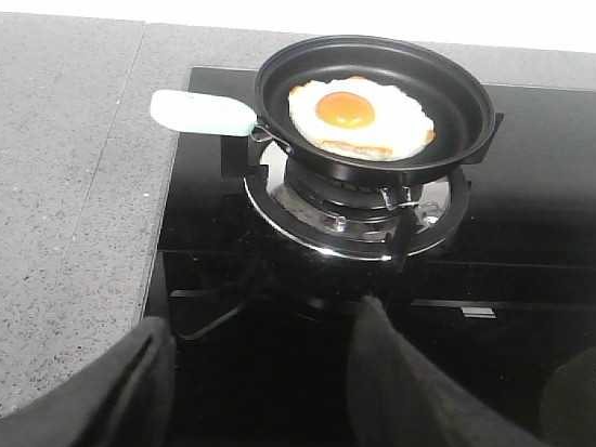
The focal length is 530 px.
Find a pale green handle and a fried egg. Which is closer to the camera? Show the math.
Pale green handle: pixel (181, 110), depth ≈ 29.3 cm
Fried egg: pixel (357, 118), depth ≈ 36.8 cm
Compare the depths: 29.3 < 36.8
Answer: pale green handle
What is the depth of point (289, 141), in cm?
33.1
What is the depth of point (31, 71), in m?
0.53
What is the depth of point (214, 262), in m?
0.37
